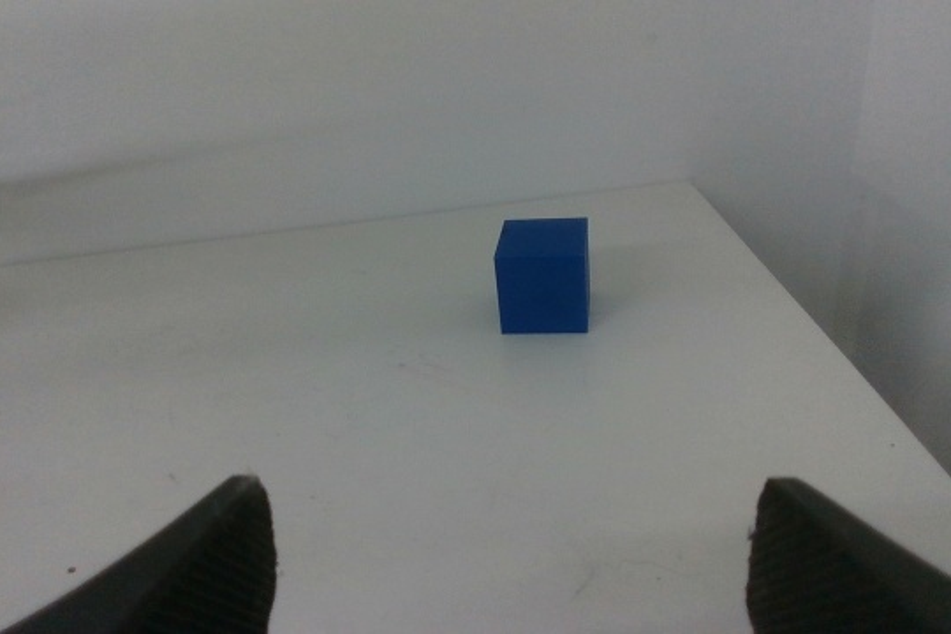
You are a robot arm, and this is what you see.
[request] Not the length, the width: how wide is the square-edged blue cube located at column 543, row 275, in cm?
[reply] That'd be about 5.0 cm.
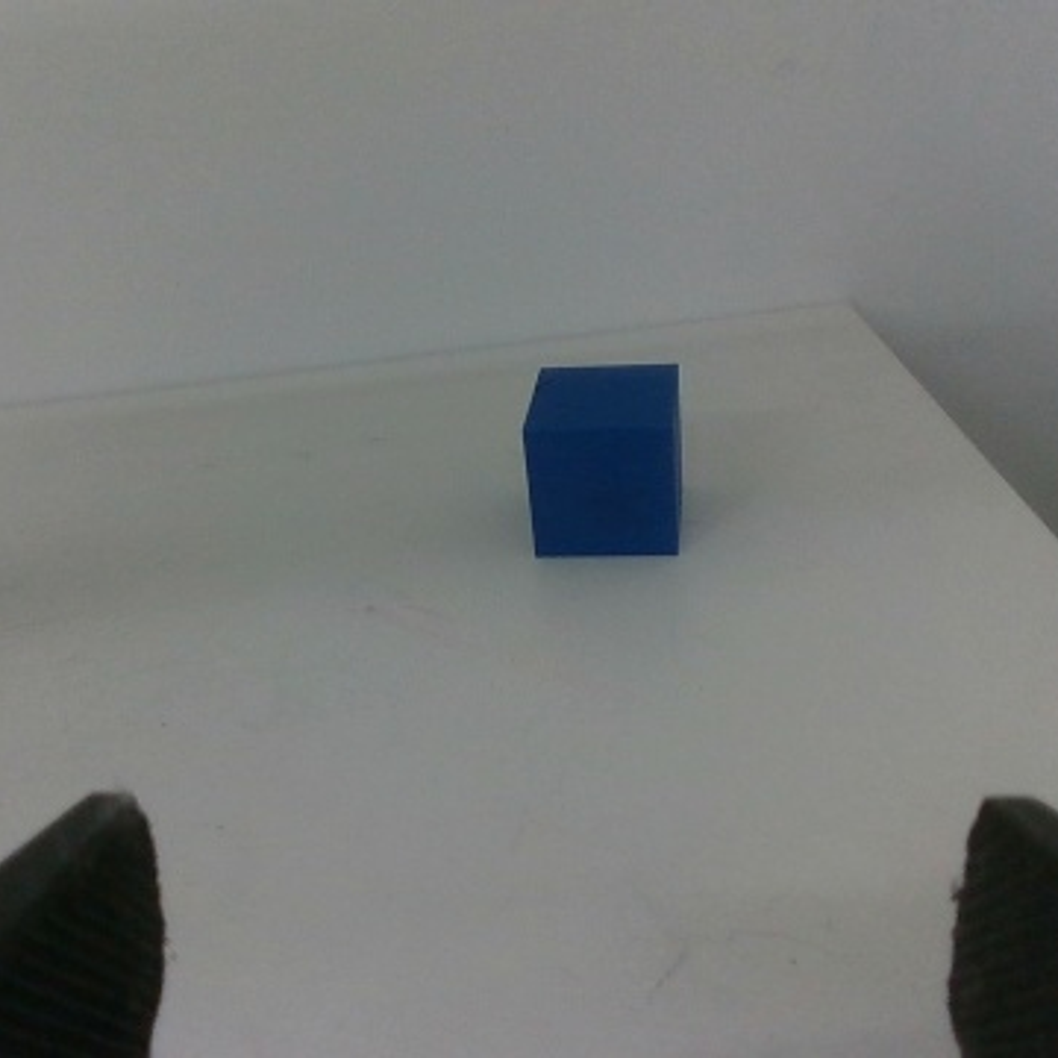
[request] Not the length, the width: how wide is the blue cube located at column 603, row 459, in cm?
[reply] That'd be about 5.0 cm.
